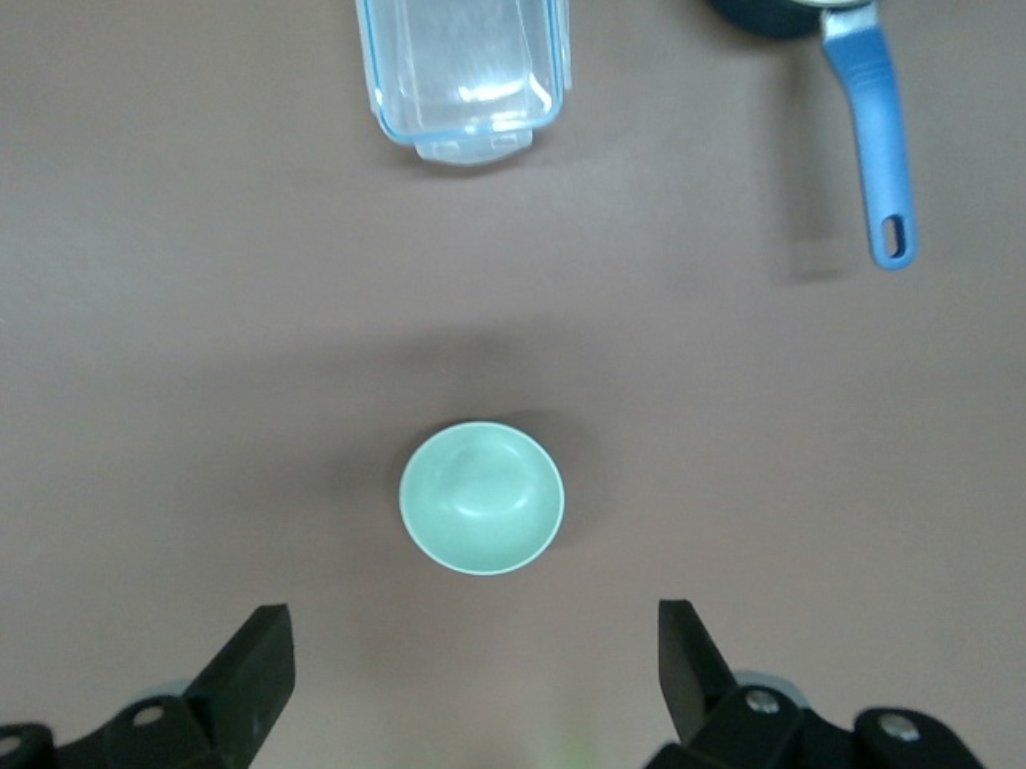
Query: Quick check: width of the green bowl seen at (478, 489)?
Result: 13.9 cm
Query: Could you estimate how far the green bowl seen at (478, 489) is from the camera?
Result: 54.9 cm
